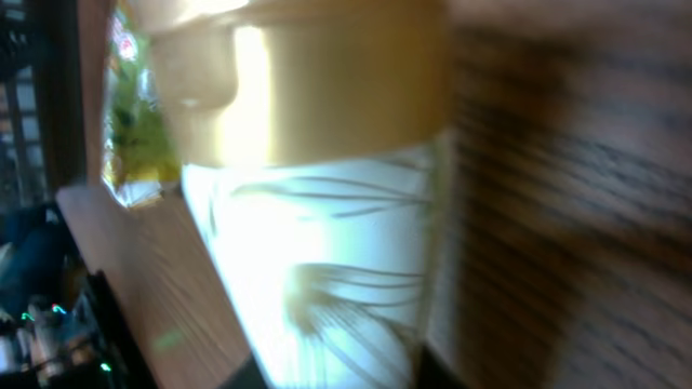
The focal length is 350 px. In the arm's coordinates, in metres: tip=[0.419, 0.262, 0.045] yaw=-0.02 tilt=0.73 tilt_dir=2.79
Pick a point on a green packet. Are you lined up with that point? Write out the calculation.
Green packet: pixel (141, 172)
Where the gripper would land if it went straight down: (434, 261)
Error right in the picture: about -0.200 m
Error up in the picture: about 0.019 m
Picture right, in the arm's axes = (cos(yaw), sin(yaw)) = (cos(-0.02), sin(-0.02)) = (1.000, -0.020)
Picture up, in the arm's axes = (-sin(yaw), cos(yaw)) = (0.020, 1.000)
Move = error right * picture right + error up * picture up = -0.200 * (1.000, -0.020) + 0.019 * (0.020, 1.000) = (-0.200, 0.023) m
Target = tip + move = (0.419, 0.262) + (-0.200, 0.023) = (0.219, 0.285) m
Length of the move = sqrt((-0.200)^2 + 0.023^2) = 0.201 m
Lined up (within 0.02 m)? 0.201 >= 0.02, so no
